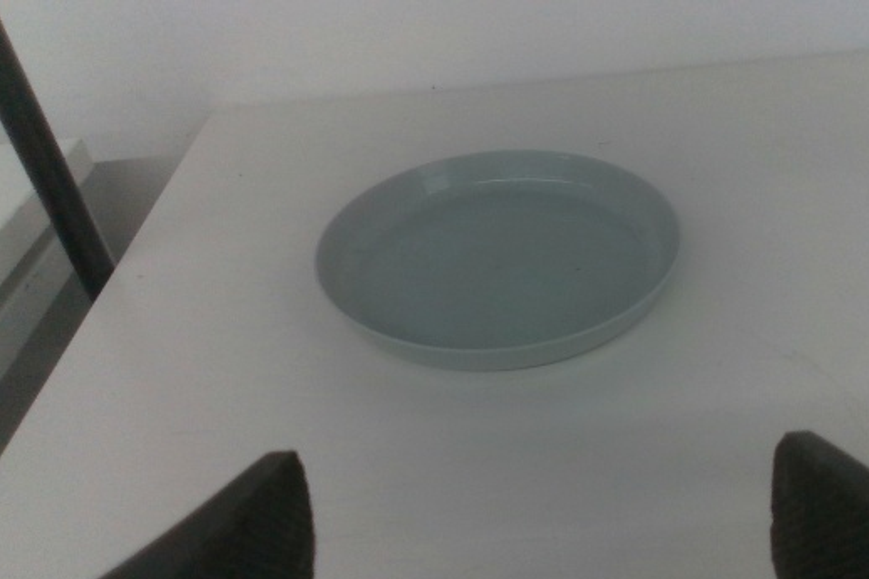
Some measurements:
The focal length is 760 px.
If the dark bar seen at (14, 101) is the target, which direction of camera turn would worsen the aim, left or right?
right
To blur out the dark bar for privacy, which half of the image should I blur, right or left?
left
